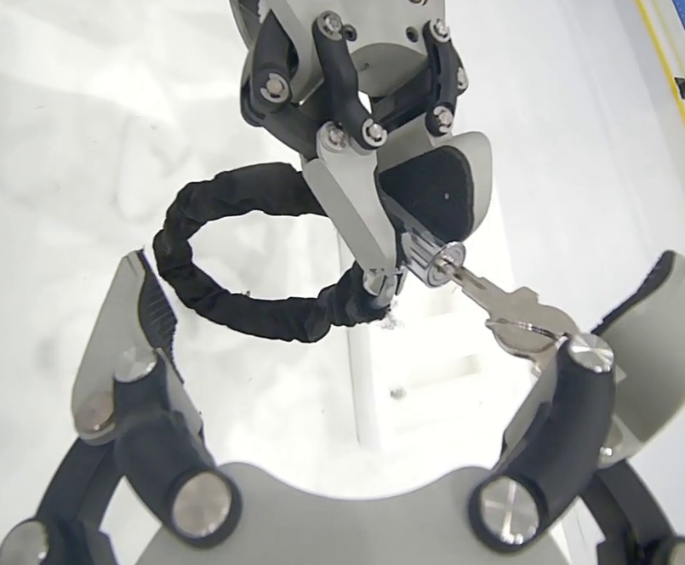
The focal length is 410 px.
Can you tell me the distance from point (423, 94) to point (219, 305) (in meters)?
0.28

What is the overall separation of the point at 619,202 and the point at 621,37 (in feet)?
3.71

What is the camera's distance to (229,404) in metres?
0.37

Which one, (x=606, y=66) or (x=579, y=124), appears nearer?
(x=579, y=124)

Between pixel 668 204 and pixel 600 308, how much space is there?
0.92 m

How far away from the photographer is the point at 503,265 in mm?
473

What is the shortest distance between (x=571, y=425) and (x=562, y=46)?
223.7 centimetres

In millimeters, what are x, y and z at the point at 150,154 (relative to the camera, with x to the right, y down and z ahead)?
(-175, -114, 359)

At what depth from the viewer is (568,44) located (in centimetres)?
175.4

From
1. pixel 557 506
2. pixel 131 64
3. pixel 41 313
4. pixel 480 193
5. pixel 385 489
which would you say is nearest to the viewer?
pixel 557 506

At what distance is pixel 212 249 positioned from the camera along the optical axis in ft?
1.23

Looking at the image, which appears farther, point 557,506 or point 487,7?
point 487,7

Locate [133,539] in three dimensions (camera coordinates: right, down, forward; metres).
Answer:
(-0.161, 0.196, 0.334)

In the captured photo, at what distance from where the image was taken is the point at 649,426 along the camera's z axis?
7.1 cm

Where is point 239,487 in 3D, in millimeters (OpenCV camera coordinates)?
(-16, 31, 66)

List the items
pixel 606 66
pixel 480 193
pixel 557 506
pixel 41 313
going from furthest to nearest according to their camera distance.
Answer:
pixel 606 66
pixel 41 313
pixel 480 193
pixel 557 506

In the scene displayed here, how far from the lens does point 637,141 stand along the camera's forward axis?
1.89 m

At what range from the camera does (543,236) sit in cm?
145.1

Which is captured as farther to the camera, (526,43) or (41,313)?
(526,43)

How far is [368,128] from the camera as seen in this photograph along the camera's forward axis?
0.12m

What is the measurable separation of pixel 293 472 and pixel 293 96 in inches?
13.79

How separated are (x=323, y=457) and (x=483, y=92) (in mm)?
1457

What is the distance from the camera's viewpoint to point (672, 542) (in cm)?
6.5
